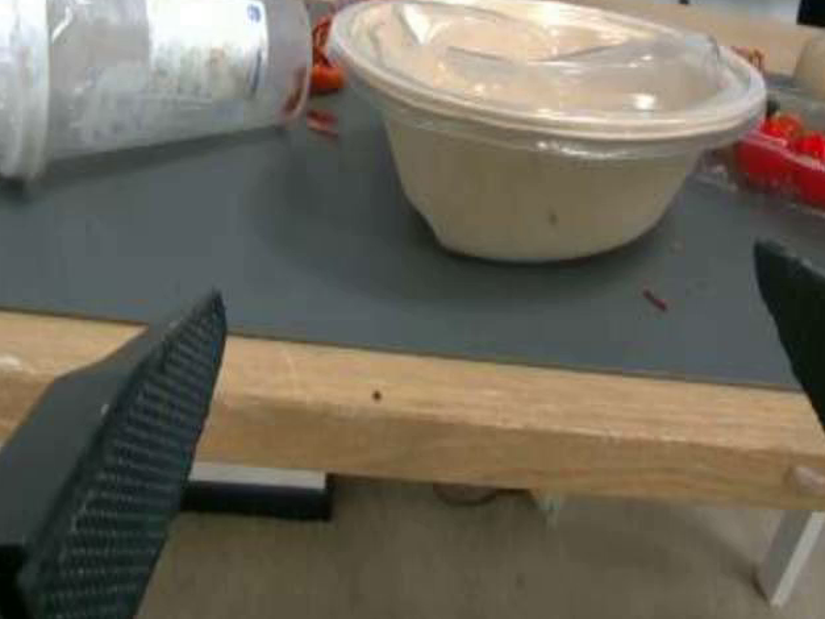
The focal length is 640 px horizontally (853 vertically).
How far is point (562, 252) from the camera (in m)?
0.281
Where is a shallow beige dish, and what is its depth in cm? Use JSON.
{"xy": [549, 124], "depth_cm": 21.8}
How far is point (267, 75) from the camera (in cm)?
32.0
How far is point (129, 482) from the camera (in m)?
0.083
